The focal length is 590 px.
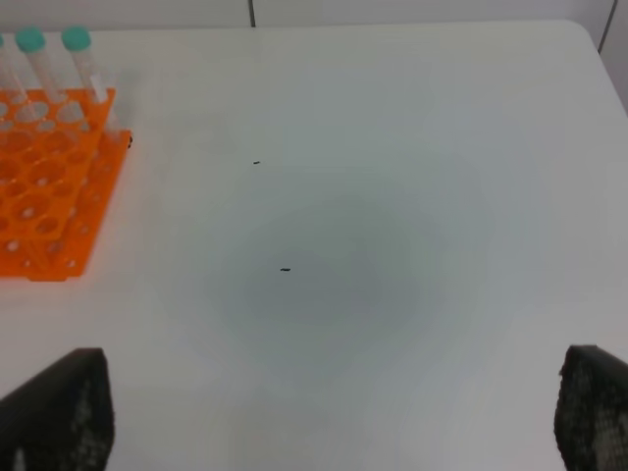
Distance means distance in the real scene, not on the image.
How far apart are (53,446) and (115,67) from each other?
2.067 ft

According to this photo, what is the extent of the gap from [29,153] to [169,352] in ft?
0.661

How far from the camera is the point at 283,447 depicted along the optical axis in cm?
37.0

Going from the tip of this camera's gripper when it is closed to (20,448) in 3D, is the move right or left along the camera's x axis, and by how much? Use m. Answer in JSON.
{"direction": "left", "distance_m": 0.046}

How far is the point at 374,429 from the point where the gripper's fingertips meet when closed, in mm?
272

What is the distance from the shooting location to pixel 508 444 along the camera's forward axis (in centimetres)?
36.4

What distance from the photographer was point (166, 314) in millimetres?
440

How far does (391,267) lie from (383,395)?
10.6cm

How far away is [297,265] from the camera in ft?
1.519

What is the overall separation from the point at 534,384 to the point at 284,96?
1.204 feet

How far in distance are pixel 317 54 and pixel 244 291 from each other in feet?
1.055

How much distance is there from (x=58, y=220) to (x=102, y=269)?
0.058 m

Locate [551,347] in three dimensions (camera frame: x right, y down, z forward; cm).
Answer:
(16.3, 7.4, 40.5)

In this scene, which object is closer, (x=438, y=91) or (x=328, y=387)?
(x=328, y=387)

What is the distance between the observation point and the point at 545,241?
46.4cm

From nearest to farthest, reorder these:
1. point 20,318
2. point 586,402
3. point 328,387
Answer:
1. point 586,402
2. point 328,387
3. point 20,318

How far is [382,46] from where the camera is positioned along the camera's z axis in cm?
65.3

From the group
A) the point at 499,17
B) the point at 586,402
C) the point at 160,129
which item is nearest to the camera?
the point at 586,402

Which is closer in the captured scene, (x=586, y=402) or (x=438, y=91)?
(x=586, y=402)

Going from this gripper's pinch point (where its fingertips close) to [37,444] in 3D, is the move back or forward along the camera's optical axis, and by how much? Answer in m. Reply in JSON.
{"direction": "back", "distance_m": 0.030}

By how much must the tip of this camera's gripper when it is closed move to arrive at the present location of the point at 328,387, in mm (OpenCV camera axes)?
(6, 68, 275)

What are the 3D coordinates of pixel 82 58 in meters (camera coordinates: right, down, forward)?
(-0.185, -0.146, 0.483)

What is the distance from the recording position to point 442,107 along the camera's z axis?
57.9 cm

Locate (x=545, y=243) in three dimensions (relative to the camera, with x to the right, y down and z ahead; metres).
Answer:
(0.181, 0.003, 0.463)

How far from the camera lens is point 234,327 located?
43.0 cm

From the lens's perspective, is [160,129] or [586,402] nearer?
[586,402]

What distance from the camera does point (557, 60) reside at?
0.616 metres
